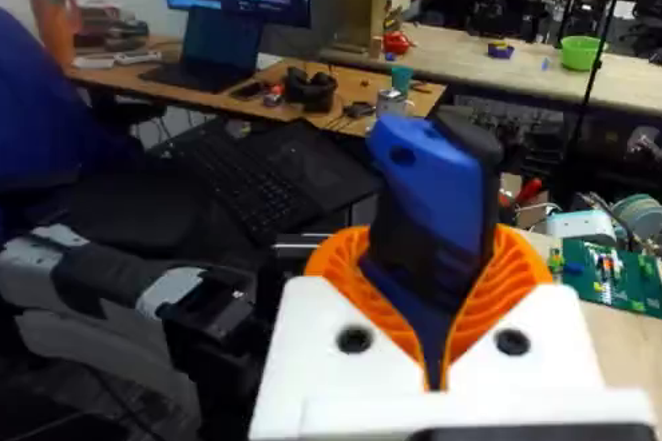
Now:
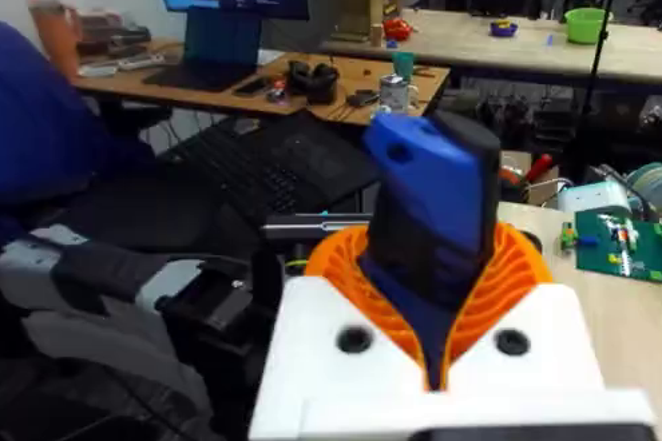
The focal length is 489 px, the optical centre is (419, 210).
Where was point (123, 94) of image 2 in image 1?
[118, 88]
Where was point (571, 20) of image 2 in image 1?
[567, 47]
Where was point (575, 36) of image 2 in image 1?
[570, 63]
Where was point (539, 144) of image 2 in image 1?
[528, 165]
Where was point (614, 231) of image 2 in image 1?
[599, 260]
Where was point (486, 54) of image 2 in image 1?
[481, 73]
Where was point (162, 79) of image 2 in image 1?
[158, 76]
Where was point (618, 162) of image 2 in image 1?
[605, 190]
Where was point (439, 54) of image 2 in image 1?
[436, 70]
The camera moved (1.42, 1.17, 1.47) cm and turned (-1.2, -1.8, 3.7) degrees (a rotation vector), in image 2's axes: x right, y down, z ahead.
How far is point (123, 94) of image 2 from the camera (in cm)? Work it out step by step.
Match in image 1: (118, 88)
Lens distortion: small
Without the rotation = (118, 88) rotated by (1.2, 1.8, -3.7) degrees = (130, 98)
Disparity in x = 130 − 123 = 7 px, too small to triangulate
Estimated depth ≈ 166.5 cm
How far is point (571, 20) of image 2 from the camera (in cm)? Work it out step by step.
Match in image 1: (567, 47)
Lens distortion: small
Without the rotation = (567, 47) rotated by (1.2, 1.8, -3.7) degrees = (574, 24)
Disparity in y = 24 − 20 = 4 px, too small to triangulate
Estimated depth ≈ 238.6 cm
